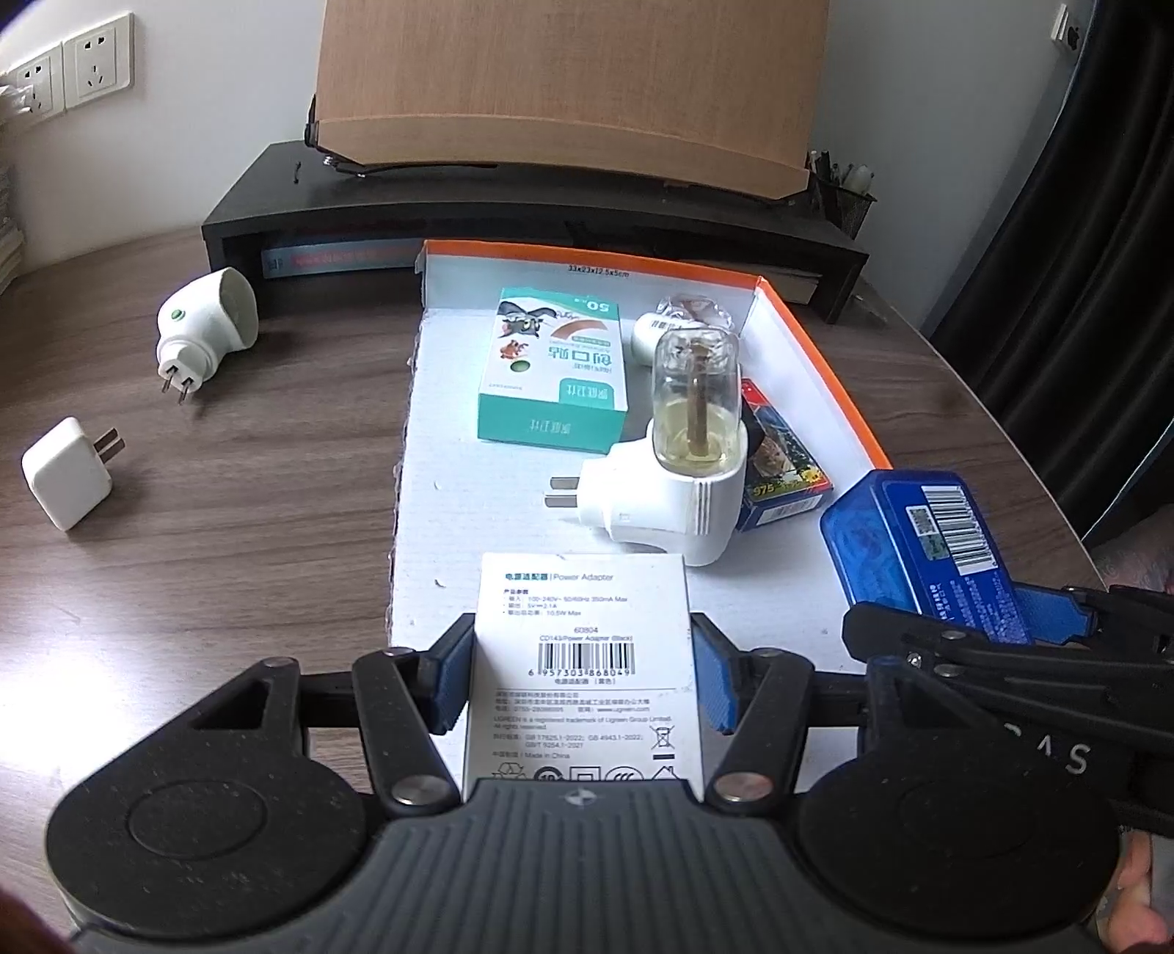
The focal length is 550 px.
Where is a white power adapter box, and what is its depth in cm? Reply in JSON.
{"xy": [584, 661], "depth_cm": 13.3}
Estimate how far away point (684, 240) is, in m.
0.37
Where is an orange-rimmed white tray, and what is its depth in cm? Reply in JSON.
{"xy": [441, 470], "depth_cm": 25.1}
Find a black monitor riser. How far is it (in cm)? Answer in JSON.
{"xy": [514, 213], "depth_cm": 30.3}
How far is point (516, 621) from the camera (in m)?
0.14
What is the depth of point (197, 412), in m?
0.25
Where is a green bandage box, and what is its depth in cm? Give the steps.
Pixel: (555, 367)
Edge pixels: (486, 361), (624, 377)
Span in the image = √((624 − 486)² + (377 − 361)²) = 139 px
Actual span ≈ 6.9 cm
Depth = focal length × actual span ÷ span in the image = 550 × 6.9 ÷ 139 = 27.3 cm
